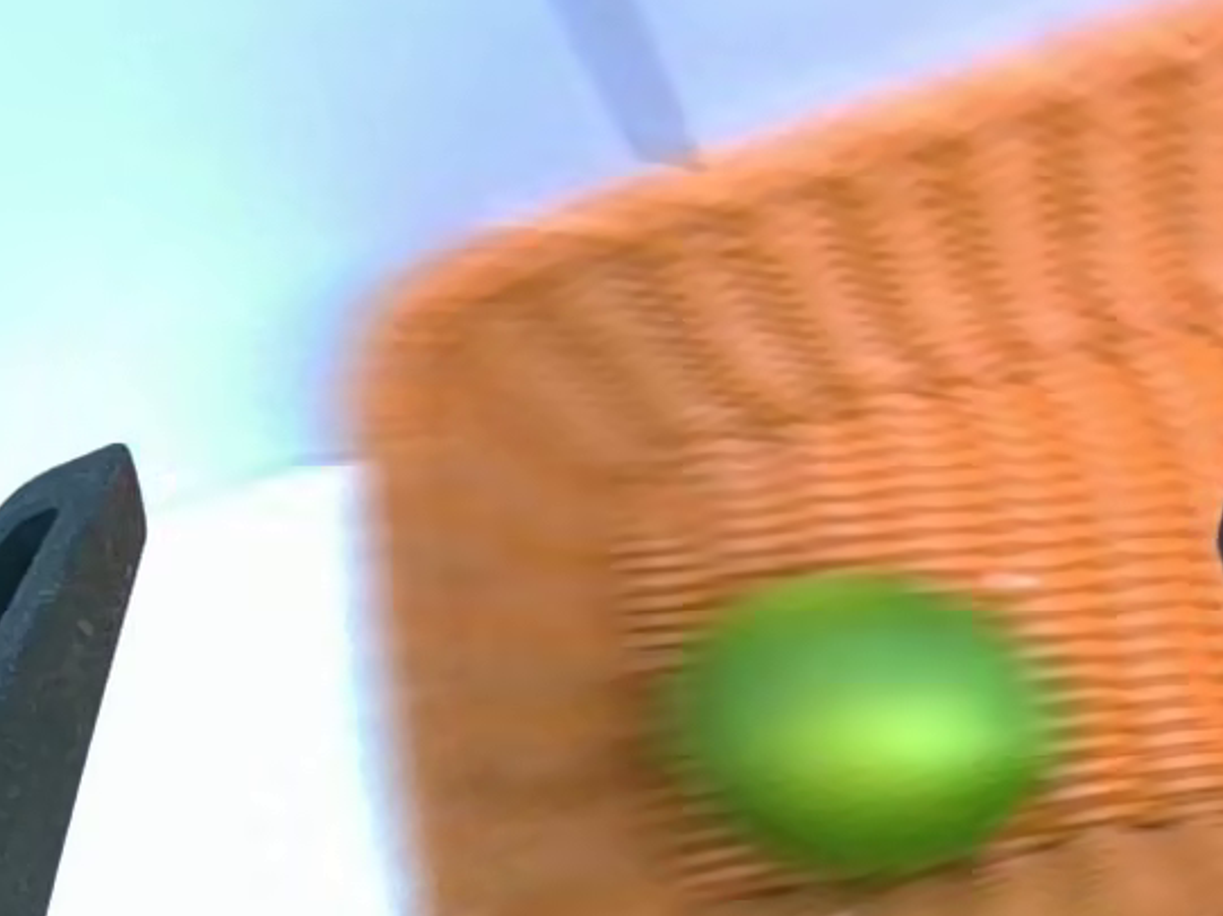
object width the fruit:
85 millimeters
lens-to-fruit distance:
302 millimeters
